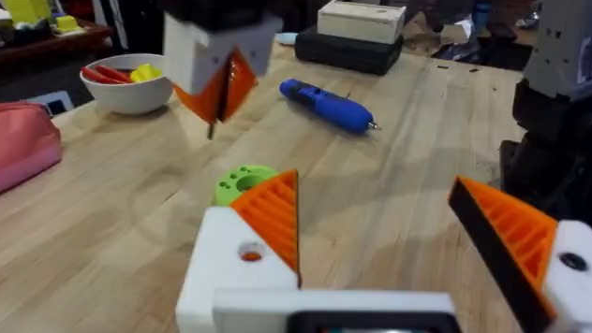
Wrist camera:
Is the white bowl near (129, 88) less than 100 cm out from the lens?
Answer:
yes
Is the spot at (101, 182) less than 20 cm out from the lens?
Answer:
no
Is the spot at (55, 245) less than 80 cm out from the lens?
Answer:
yes
